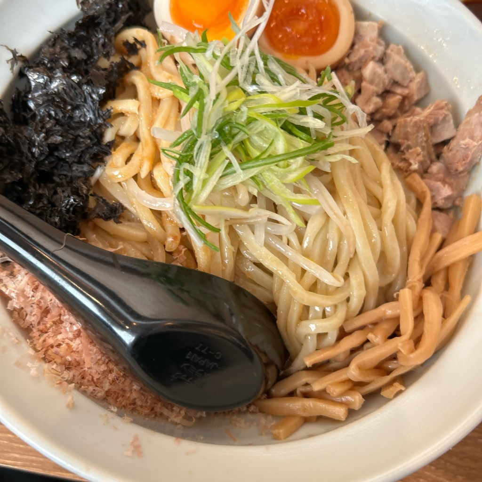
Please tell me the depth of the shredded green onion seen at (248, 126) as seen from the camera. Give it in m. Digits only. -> 0.234
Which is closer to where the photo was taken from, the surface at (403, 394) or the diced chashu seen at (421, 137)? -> surface at (403, 394)
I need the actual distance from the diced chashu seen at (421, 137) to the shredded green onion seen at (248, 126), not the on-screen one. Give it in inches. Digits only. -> 3.6
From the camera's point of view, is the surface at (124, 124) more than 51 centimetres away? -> no
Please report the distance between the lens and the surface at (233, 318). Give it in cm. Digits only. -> 23.5
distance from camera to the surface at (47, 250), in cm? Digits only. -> 22.7
